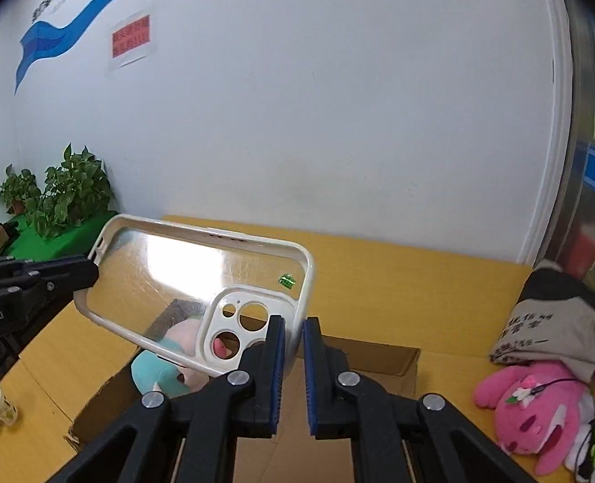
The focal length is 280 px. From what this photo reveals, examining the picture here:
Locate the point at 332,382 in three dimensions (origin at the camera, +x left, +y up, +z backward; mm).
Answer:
(-11, -45, -79)

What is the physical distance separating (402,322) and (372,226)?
1.112ft

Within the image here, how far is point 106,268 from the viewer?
15.2 centimetres

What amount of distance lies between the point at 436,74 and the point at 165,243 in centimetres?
69.3

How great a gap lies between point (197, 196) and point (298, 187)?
0.373 m

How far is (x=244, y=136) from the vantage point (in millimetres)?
772

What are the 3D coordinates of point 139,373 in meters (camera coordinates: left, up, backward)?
(0.233, -0.193, -0.326)

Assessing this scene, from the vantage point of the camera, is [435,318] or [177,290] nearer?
[177,290]

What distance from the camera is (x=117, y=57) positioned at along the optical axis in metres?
0.723

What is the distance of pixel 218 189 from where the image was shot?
884 mm

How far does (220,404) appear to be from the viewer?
6.4 cm

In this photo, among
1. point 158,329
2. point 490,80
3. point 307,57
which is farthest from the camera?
point 307,57

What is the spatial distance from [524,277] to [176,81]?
49.53 inches

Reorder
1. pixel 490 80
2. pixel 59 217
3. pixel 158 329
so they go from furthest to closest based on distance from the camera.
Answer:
pixel 59 217
pixel 490 80
pixel 158 329

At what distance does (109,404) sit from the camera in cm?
31.3

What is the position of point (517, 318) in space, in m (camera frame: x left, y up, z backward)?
(-0.469, -0.161, -0.435)

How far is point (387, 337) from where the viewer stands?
50.6cm

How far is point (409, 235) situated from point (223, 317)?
747 millimetres

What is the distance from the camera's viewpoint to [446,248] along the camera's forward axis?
2.481 ft

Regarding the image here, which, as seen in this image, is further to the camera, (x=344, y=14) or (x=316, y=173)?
(x=316, y=173)

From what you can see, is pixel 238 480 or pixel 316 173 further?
pixel 316 173

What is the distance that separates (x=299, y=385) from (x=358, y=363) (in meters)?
0.106

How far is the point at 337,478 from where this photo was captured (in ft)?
0.896
